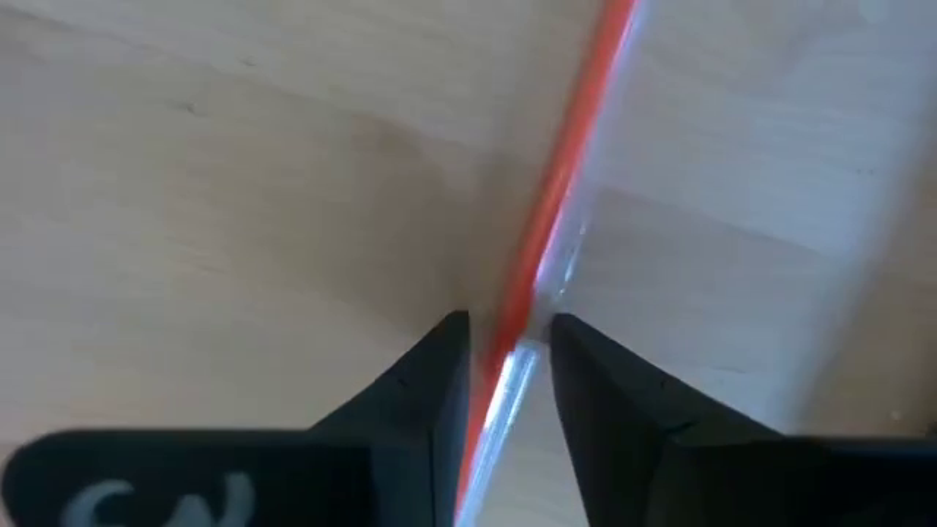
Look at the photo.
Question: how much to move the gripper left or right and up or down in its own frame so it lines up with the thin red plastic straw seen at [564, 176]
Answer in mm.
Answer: Right 11 mm, then up 36 mm.

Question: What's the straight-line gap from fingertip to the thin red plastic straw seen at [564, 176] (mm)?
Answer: About 38 mm.

